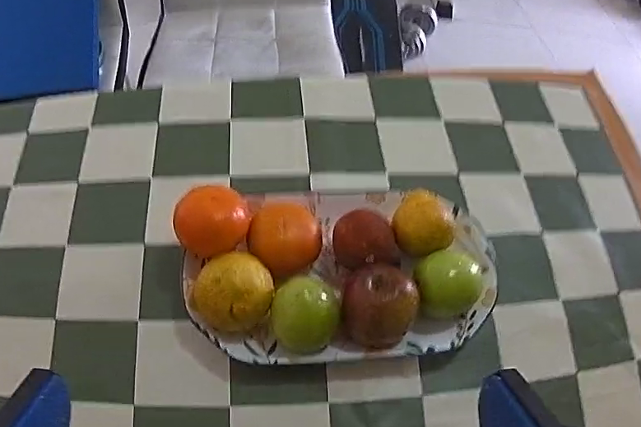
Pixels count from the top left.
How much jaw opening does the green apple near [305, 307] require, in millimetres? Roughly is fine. From the image, the width of the green apple near [305, 307] is estimated at 52 mm.
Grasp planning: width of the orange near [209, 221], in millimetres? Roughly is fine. To fit around the orange near [209, 221], the fingers should spread 62 mm.
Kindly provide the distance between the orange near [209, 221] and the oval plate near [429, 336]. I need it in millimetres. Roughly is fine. Measured point to point, the orange near [209, 221] and the oval plate near [429, 336] are 203 mm apart.
